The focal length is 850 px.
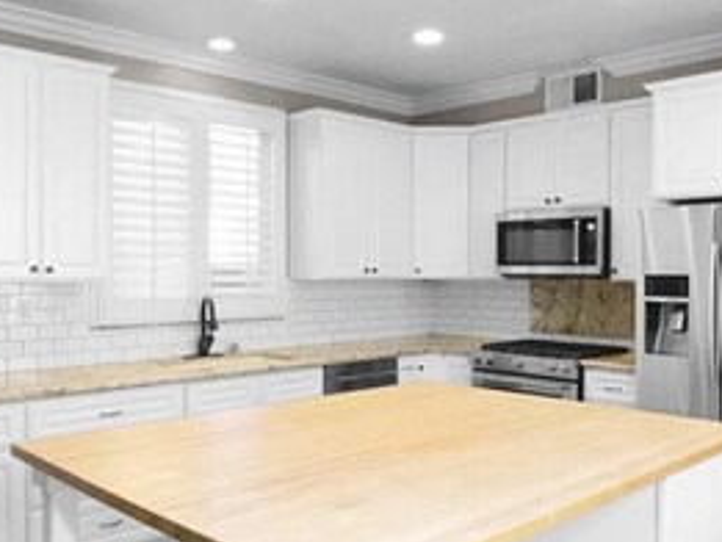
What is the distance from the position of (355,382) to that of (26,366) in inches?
70.1

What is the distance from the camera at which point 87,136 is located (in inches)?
163

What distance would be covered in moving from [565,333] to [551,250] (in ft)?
2.26

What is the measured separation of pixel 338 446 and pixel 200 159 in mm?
2975

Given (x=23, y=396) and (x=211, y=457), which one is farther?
(x=23, y=396)

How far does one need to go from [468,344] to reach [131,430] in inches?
140

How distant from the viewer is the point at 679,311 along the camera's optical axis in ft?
13.7

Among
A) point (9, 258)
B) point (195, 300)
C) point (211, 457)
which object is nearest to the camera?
point (211, 457)

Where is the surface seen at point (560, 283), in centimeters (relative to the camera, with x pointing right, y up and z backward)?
(130, -10, -562)

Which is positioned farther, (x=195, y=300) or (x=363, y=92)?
(x=363, y=92)

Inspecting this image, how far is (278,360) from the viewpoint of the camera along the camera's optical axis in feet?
15.2

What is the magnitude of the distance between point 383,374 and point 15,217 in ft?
7.31

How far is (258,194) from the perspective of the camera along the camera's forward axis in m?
5.25

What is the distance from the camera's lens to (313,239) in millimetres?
5273

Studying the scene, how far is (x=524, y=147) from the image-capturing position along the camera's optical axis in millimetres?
5482

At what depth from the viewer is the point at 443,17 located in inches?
174

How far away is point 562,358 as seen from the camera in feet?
16.0

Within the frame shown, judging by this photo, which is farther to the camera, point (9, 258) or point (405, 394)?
point (9, 258)

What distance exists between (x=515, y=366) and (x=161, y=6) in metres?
2.70

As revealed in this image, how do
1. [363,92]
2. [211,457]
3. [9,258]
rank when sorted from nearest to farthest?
1. [211,457]
2. [9,258]
3. [363,92]

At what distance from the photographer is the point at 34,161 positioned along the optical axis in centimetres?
395

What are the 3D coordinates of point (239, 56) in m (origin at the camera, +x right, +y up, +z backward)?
(-0.70, 1.19, -5.08)

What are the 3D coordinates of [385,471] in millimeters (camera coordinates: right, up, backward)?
(60, -491, -2022)
